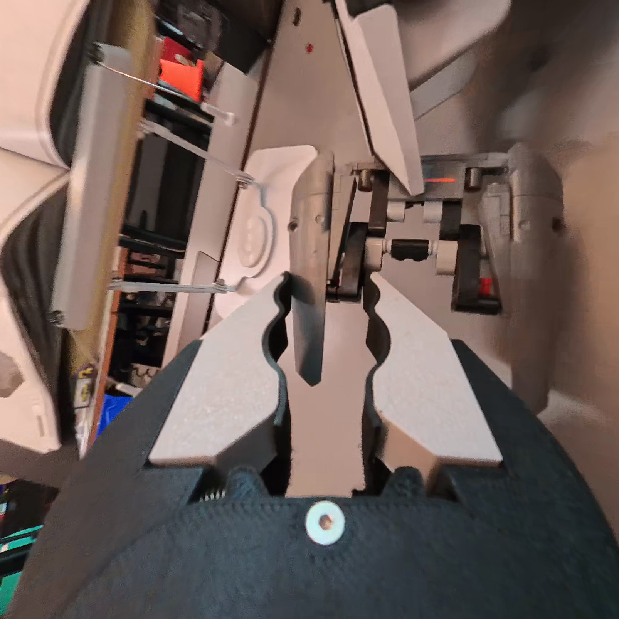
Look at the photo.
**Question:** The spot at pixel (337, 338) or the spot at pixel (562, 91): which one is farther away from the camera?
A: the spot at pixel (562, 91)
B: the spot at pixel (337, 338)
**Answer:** B

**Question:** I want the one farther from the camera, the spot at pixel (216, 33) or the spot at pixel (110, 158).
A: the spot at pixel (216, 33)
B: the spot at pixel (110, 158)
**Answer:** A

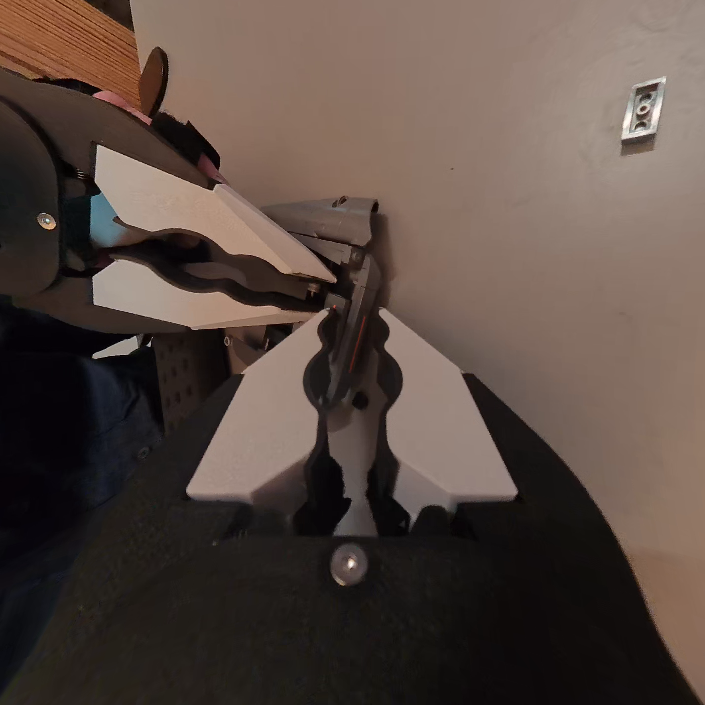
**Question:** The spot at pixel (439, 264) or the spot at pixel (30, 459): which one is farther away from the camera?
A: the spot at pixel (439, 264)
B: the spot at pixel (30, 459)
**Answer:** B

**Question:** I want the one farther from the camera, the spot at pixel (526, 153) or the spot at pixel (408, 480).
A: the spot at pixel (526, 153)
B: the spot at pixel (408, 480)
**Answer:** A

